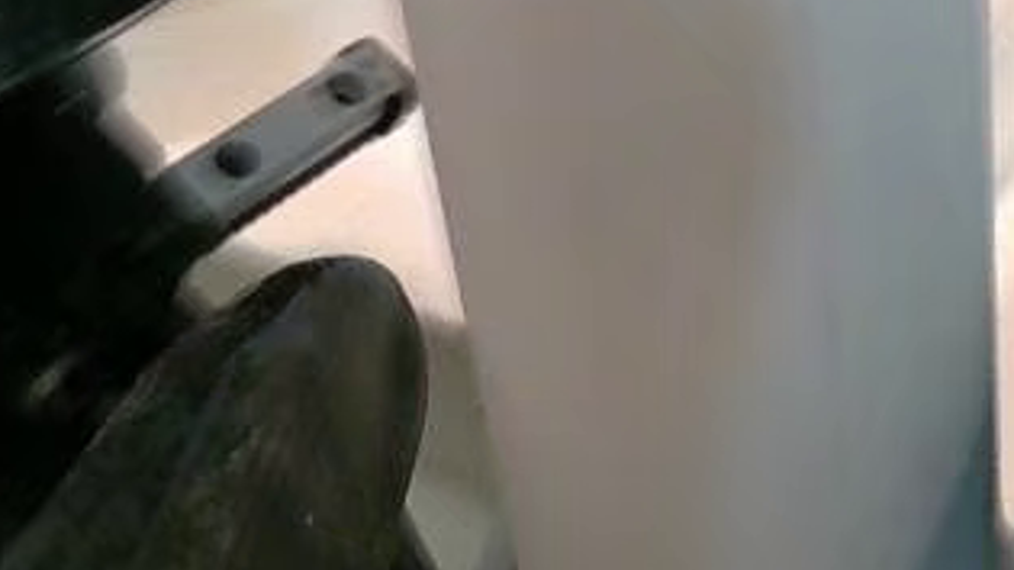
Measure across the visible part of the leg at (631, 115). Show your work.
Physical span ≈ 3.8 cm
Opposite edges: (428, 130), (990, 89)
Span in the image = √((990 - 428)² + (130 - 89)²) = 563 px
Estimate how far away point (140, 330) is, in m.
0.127
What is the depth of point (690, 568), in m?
0.093
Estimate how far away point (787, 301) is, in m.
0.087
